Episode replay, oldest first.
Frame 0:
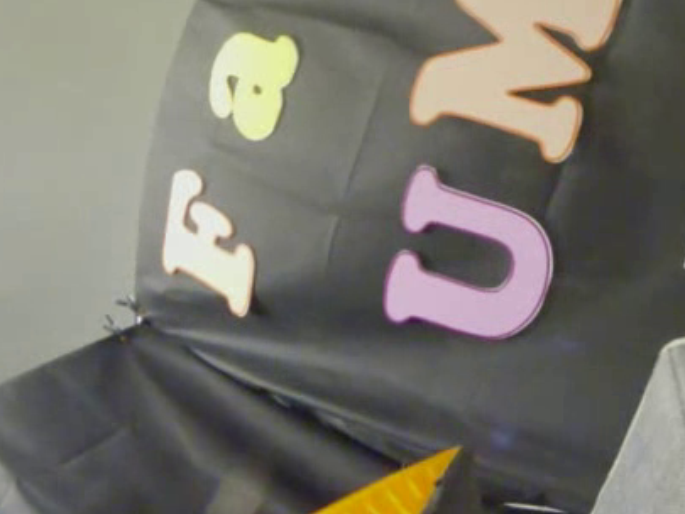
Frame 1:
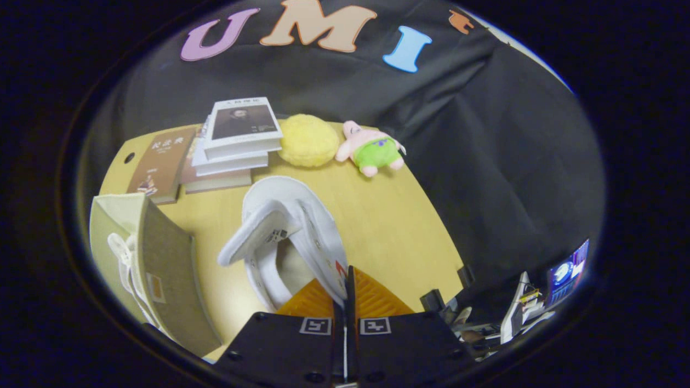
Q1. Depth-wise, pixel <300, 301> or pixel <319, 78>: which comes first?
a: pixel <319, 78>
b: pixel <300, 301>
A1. b: pixel <300, 301>

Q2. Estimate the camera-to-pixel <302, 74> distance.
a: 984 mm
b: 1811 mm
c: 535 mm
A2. c: 535 mm

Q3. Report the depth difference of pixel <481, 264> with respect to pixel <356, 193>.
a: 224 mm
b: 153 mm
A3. a: 224 mm

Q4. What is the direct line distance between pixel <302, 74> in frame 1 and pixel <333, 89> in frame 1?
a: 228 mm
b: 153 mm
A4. b: 153 mm

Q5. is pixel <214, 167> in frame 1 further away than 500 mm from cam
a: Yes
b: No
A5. b: No

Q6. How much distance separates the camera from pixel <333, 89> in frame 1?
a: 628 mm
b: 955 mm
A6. a: 628 mm

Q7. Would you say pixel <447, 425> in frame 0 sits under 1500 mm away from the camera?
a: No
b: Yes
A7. b: Yes

